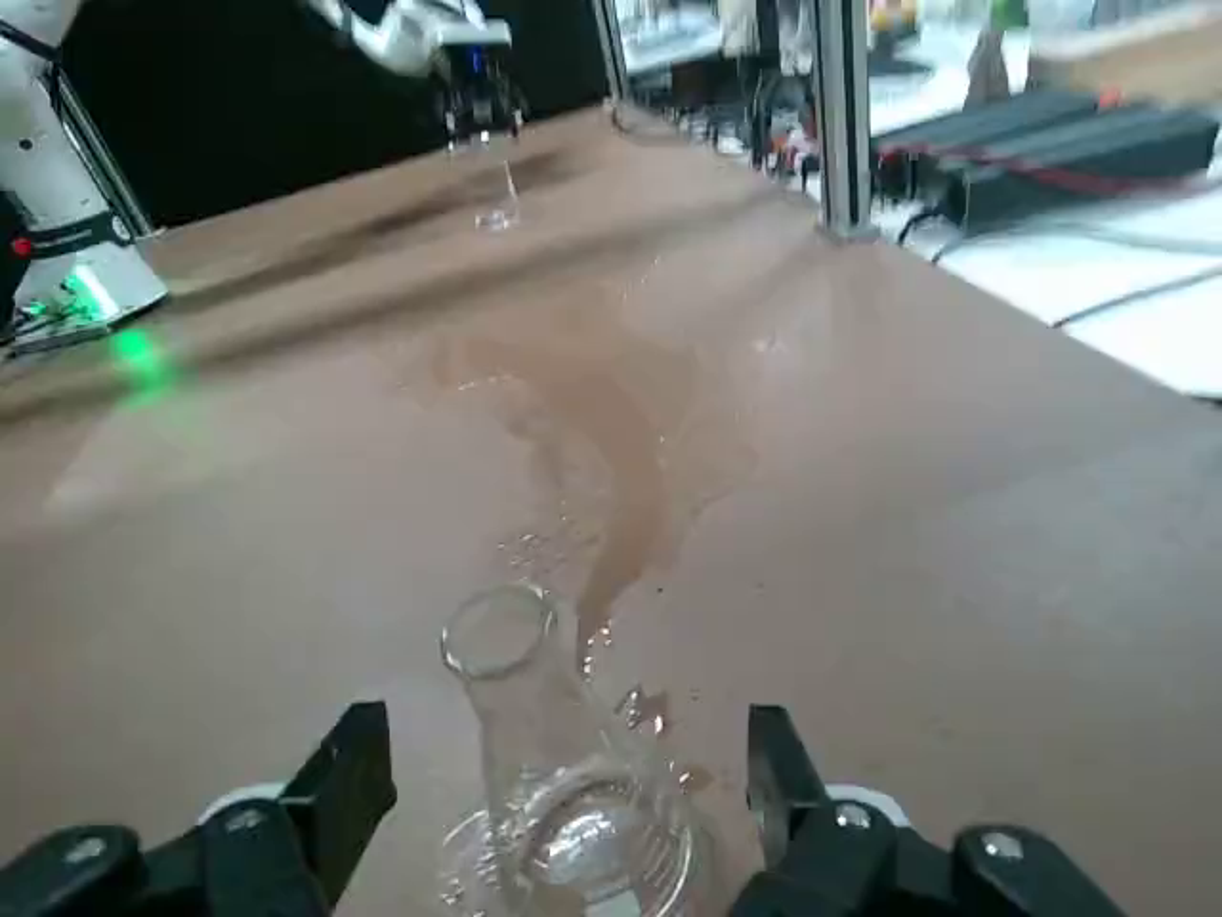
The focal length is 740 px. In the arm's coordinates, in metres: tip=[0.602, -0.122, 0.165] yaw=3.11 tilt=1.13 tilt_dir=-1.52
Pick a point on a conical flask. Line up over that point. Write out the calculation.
Conical flask: pixel (587, 831)
Where the gripper would land: below the image
Offset right in the image ≈ -0.033 m
Offset up in the image ≈ 0.077 m
Image right, in the arm's axes = (cos(yaw), sin(yaw)) = (cos(3.11), sin(3.11)) = (-1.000, 0.032)
Image up, in the arm's axes = (-sin(yaw), cos(yaw)) = (-0.032, -1.000)
Move = offset right · image right + offset up · image up = -0.033 · (-1.000, 0.032) + 0.077 · (-0.032, -1.000) = (0.031, -0.078) m
Goal = tip + move = (0.602, -0.122) + (0.031, -0.078) = (0.633, -0.200) m
Length of the move = √(0.031² + (-0.078)²) = 0.084 m
Lined up already (within 0.02 m)? 0.084 ≥ 0.02, so no
